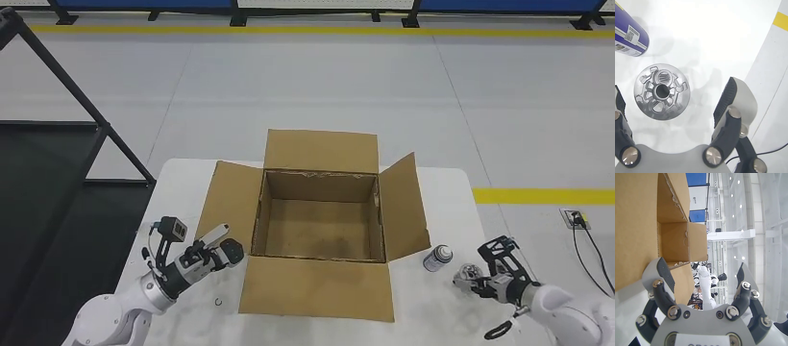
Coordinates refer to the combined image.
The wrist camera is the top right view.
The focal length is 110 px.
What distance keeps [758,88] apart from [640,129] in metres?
0.793

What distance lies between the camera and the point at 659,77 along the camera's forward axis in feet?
0.354

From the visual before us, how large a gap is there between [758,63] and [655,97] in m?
0.820

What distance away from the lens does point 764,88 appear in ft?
2.685

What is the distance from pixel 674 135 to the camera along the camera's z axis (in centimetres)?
17.6

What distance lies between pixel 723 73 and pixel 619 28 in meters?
0.139

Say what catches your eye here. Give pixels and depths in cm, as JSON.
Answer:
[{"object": "desk", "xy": [705, 21], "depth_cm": 15.7}]

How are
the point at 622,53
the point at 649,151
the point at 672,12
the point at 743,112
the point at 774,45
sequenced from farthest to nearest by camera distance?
the point at 774,45
the point at 672,12
the point at 622,53
the point at 743,112
the point at 649,151

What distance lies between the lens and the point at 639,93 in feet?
0.340

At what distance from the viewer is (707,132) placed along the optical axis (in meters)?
0.180

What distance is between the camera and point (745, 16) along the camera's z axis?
162 mm

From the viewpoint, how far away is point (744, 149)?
0.086m

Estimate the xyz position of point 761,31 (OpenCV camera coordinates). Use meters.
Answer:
(0.083, -0.075, 0.167)

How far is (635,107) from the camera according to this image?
0.541 ft

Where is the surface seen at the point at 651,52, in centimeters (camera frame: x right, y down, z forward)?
(-7.5, -4.8, 15.6)

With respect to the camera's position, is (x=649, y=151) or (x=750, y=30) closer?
(x=649, y=151)

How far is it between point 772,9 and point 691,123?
0.670ft

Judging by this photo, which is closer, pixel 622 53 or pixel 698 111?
pixel 622 53
